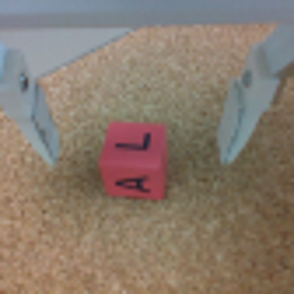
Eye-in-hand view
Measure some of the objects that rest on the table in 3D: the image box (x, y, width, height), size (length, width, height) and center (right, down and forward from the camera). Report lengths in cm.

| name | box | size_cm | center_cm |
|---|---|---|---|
| red letter cube | [98, 122, 70, 78] | [3.7, 3.5, 3.5] | [-0.6, 0.9, 22.7] |

